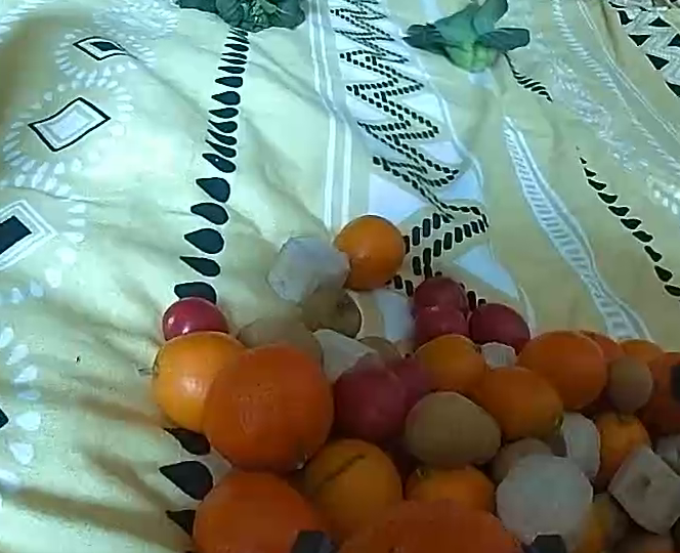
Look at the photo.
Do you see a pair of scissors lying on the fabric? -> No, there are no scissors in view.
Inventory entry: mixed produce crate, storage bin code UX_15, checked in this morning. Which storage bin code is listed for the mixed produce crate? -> The storage bin code listed is UX_15.
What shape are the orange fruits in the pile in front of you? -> Round, like balls
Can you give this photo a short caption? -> Colorful produce piled on patterned fabric
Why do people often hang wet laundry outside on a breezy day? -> Moving air carries moisture away, so the laundry dries faster.
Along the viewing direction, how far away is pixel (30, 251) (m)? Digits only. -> 0.245
